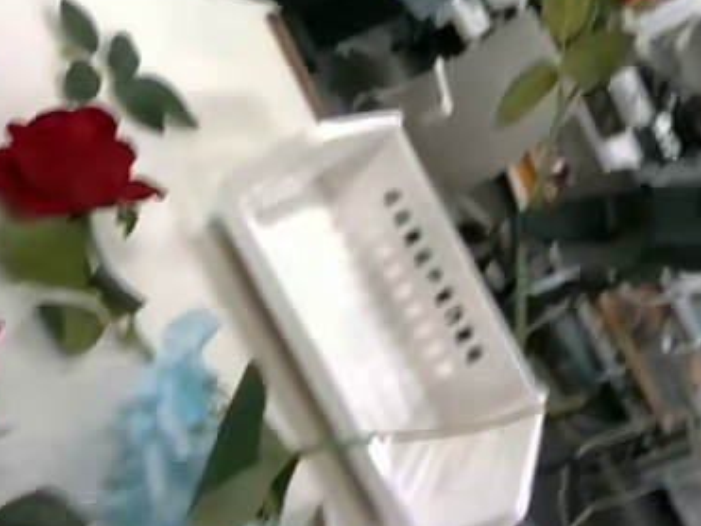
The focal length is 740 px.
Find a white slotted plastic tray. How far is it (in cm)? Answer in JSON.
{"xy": [365, 311], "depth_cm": 78.5}
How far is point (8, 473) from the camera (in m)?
0.360
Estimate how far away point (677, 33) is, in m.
5.175
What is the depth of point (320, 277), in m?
0.733
